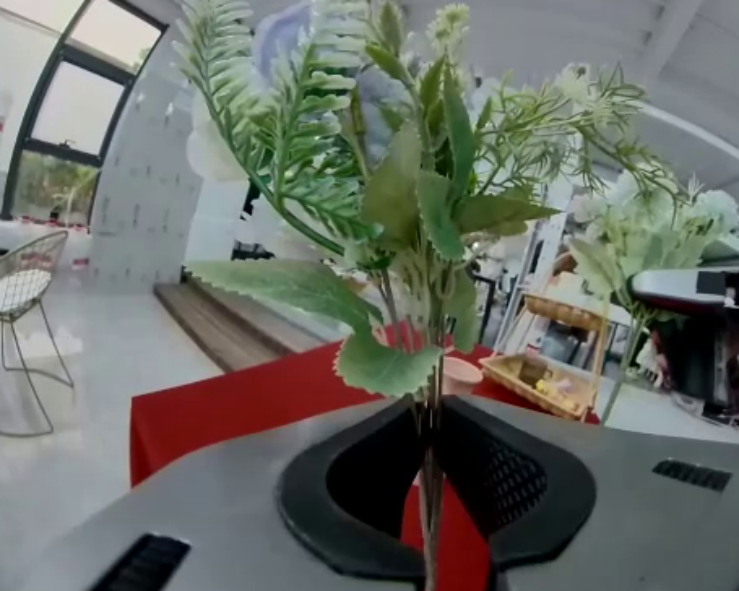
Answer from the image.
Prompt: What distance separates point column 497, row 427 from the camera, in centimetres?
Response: 6.8 cm

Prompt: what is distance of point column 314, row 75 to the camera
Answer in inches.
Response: 3.5 in

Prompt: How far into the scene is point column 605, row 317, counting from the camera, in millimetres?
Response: 325 mm

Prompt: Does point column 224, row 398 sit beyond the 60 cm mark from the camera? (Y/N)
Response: N

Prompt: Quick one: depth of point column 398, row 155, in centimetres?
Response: 8.8 cm

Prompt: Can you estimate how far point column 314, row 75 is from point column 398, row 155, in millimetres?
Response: 59 mm

